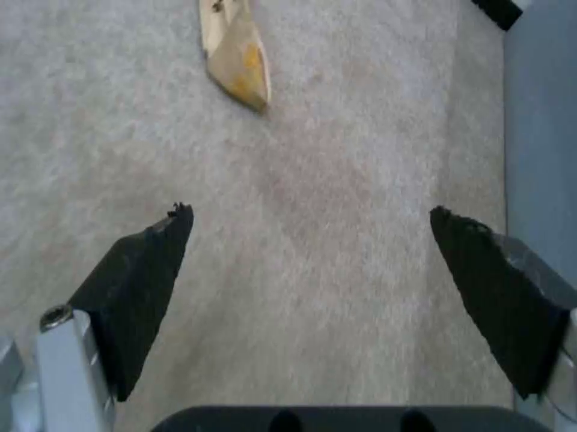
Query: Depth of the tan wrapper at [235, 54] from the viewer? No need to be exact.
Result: Approximately 12in.
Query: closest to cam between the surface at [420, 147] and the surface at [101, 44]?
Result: Looks like the surface at [101, 44].
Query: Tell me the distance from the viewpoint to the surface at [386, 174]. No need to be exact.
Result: Somewhere near 14in.
